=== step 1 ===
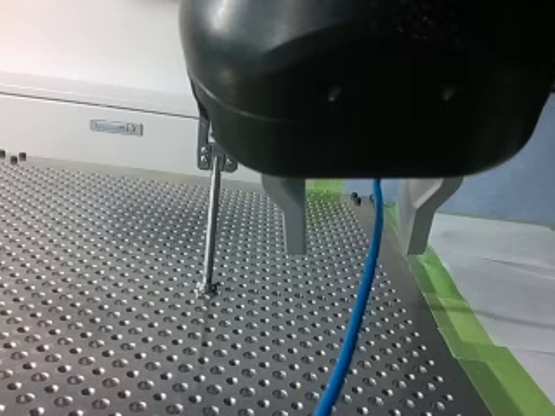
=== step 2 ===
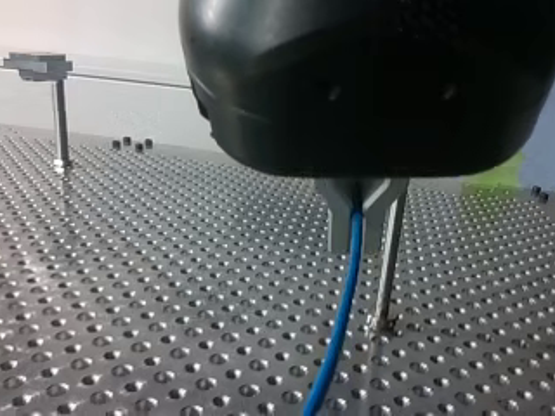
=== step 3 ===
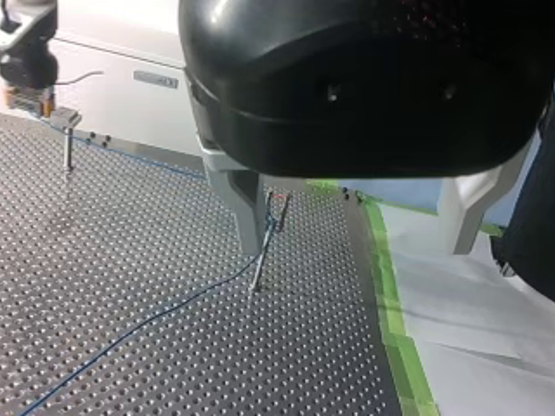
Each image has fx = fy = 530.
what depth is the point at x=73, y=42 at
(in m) 1.452
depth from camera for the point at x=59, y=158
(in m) 0.980
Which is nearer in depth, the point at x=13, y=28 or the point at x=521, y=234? point at x=13, y=28
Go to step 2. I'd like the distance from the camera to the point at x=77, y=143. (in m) 0.689
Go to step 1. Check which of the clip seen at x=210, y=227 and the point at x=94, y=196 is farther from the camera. point at x=94, y=196
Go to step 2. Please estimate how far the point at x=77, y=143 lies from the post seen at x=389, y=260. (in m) 0.519
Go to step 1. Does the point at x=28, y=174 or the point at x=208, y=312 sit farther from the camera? point at x=28, y=174
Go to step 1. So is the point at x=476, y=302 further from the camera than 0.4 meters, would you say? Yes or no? yes
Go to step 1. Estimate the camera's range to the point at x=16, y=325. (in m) 0.365
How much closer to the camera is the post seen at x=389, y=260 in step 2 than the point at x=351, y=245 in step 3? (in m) 0.670
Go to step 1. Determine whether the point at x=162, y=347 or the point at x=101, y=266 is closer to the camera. point at x=162, y=347
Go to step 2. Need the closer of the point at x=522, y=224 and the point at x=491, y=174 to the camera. point at x=522, y=224
